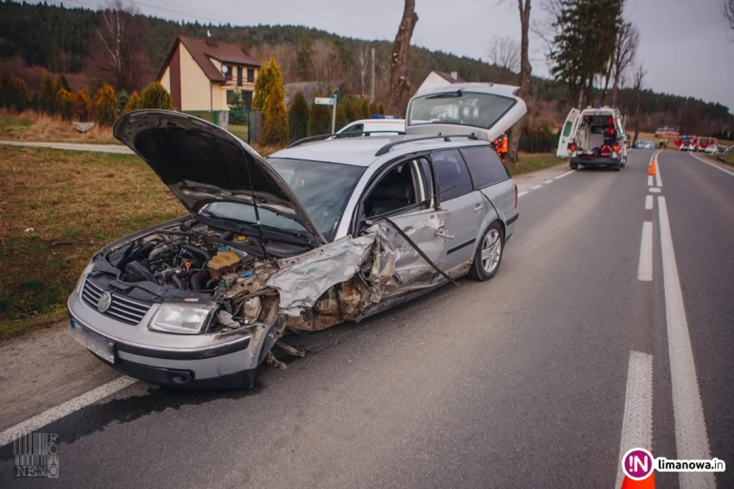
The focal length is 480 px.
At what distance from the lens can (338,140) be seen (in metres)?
5.38

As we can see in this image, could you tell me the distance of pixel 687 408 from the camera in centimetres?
324

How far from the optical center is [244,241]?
13.0 feet

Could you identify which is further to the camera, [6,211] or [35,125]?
[35,125]

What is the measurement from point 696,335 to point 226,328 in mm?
4179

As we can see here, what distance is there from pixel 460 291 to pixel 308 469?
326 cm

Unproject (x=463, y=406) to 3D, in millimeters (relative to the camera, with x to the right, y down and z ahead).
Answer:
(643, 1080, 3207)

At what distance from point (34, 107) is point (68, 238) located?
23.8 meters

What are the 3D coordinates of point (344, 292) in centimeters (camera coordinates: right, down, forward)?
(-17, 37, 375)

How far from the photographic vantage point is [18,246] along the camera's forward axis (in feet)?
19.2

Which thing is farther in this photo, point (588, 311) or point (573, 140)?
point (573, 140)

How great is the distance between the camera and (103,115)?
791 inches

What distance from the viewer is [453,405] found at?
10.5 ft

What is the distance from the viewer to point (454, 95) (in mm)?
10000

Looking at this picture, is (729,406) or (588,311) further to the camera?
(588,311)

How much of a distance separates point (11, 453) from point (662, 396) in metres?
4.09

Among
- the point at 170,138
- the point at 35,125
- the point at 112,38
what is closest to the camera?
the point at 170,138

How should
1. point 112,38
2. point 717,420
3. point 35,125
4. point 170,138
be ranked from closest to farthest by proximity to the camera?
point 717,420 < point 170,138 < point 35,125 < point 112,38

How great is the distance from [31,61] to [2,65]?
14486mm

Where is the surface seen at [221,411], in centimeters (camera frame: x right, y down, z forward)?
(-93, 107, 309)

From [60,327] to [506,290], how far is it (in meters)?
4.53

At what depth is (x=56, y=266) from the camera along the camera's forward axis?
5504 millimetres

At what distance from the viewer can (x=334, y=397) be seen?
3.27 meters
